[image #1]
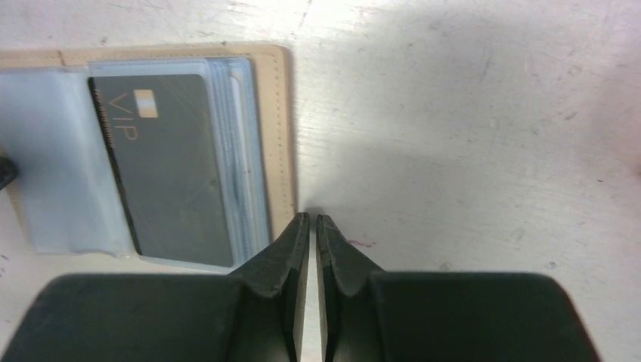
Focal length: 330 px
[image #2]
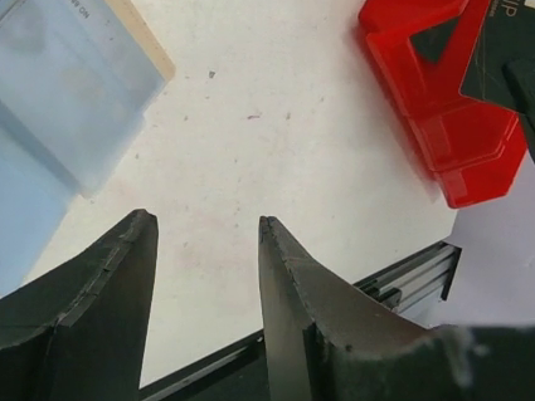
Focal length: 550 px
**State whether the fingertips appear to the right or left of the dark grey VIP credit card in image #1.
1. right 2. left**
1.

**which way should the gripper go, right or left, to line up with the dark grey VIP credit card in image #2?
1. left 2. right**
2.

